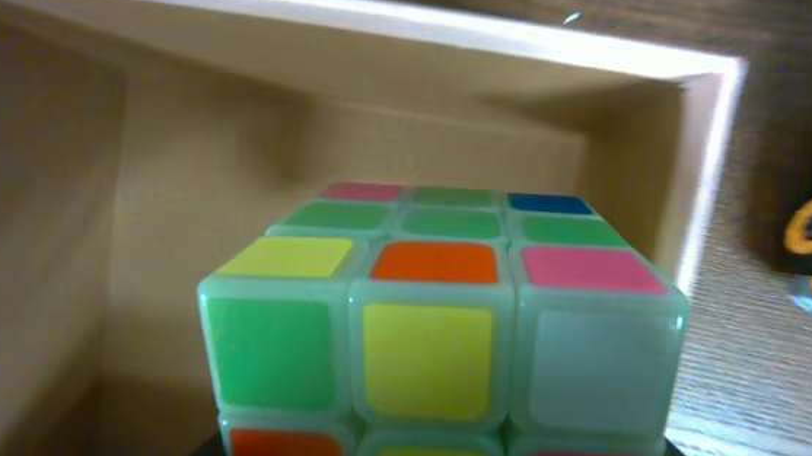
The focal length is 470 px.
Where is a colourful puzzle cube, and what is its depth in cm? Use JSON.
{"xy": [601, 324], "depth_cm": 5.2}
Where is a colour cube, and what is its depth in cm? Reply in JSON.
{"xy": [436, 316], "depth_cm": 5.3}
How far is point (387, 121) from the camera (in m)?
0.186
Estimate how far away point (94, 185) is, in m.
0.187
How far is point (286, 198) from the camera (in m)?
0.192
